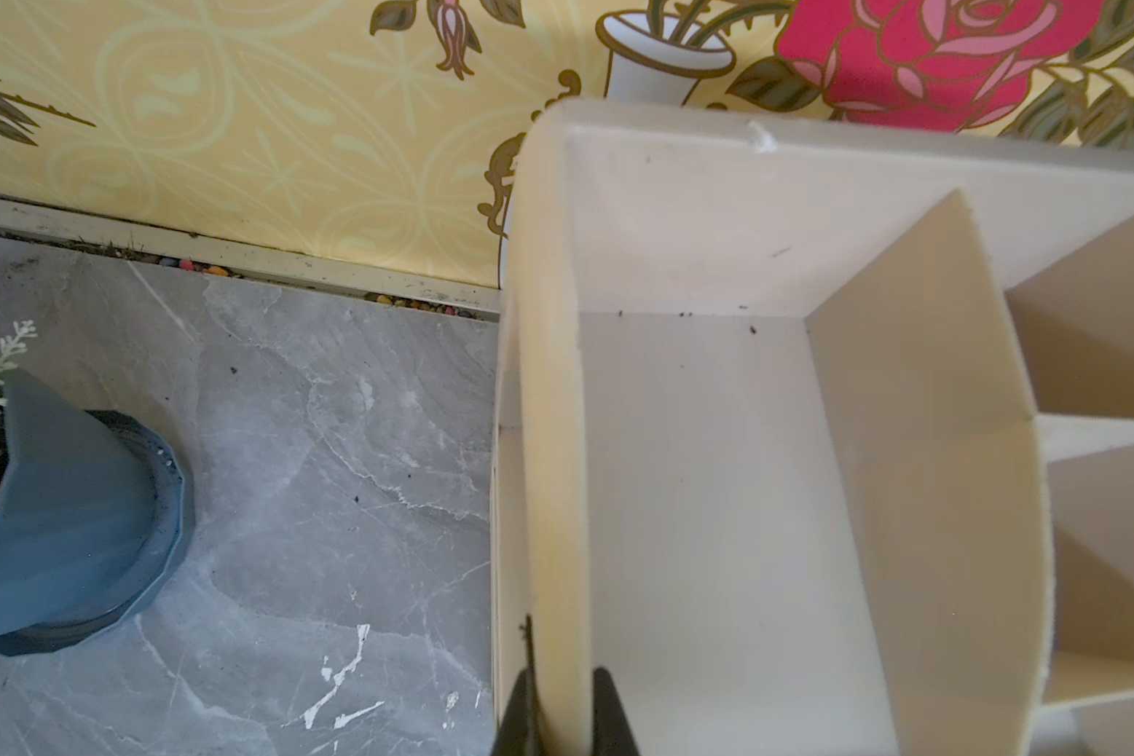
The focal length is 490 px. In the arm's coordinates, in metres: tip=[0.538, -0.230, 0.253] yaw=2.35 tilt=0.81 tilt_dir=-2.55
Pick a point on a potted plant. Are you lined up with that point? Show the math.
Potted plant: pixel (23, 502)
Where the gripper would land if lowered straight down: (555, 697)
Offset right in the picture ≈ -0.198 m
Offset up in the picture ≈ 0.053 m
Picture right, in the arm's axes = (cos(yaw), sin(yaw)) = (cos(2.35), sin(2.35)) = (-0.703, 0.711)
Picture up, in the arm's axes = (-sin(yaw), cos(yaw)) = (-0.711, -0.703)
Move = offset right × picture right + offset up × picture up = -0.198 × (-0.703, 0.711) + 0.053 × (-0.711, -0.703) = (0.102, -0.178) m
Goal = tip + move = (0.538, -0.230) + (0.102, -0.178) = (0.640, -0.408) m
Length of the move = √(0.102² + (-0.178)²) = 0.205 m
Lined up (within 0.02 m)? 0.205 ≥ 0.02, so no
